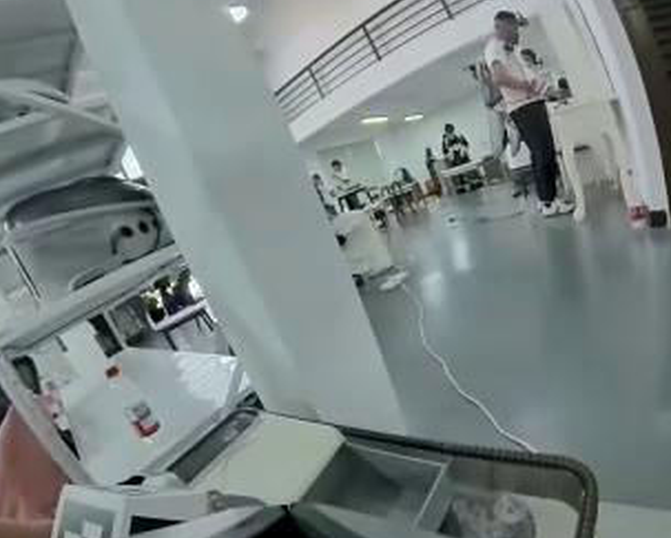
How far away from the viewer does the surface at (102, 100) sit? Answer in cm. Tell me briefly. Looking through the camera, the surface at (102, 100) is about 72.0 centimetres away.
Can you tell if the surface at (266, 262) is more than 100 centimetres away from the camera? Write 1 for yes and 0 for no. 0
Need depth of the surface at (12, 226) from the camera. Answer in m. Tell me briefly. The surface at (12, 226) lies at roughly 0.558 metres from the camera.
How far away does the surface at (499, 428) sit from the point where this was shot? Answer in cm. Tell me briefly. The surface at (499, 428) sits 76.8 centimetres from the camera.
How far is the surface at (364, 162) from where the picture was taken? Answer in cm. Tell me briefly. Measured from the camera, the surface at (364, 162) is 695.8 centimetres away.
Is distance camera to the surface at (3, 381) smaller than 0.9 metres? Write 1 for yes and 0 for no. 1
